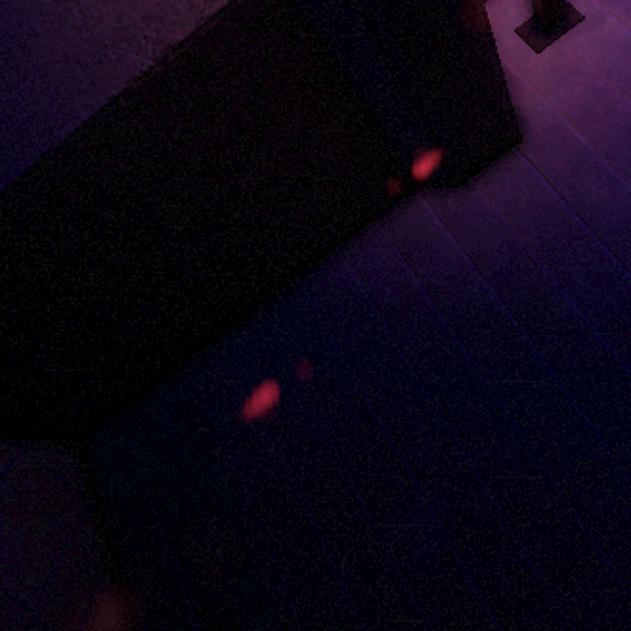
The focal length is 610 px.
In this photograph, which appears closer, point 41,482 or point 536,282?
point 536,282

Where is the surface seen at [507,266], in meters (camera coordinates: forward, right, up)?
(5.45, 1.77, 0.46)

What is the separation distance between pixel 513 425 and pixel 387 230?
7.29 feet

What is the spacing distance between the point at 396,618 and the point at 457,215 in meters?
3.56

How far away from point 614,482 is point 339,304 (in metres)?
2.87

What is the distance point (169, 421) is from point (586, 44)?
5683mm

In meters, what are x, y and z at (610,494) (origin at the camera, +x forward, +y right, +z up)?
(4.71, 2.30, -1.36)

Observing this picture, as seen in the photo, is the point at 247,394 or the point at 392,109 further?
the point at 247,394

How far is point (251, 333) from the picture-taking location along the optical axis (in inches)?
255

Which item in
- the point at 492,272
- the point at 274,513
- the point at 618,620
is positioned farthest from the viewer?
the point at 274,513

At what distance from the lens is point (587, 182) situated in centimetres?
529

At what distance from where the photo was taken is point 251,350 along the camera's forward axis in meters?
6.44

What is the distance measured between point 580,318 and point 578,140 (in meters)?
1.69

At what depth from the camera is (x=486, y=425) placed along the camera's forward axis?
5.23 meters

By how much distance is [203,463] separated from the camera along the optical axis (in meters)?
6.37

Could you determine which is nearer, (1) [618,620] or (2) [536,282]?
(1) [618,620]

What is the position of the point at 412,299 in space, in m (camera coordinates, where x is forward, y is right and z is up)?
(5.79, 0.95, 0.17)

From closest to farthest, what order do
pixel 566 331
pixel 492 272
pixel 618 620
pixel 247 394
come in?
1. pixel 618 620
2. pixel 566 331
3. pixel 492 272
4. pixel 247 394

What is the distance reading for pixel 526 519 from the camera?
4.94 meters

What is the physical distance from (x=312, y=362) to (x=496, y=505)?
6.99 ft

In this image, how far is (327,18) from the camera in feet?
12.2

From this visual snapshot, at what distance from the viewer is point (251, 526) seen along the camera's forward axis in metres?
5.99

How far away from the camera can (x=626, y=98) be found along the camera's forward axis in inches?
209
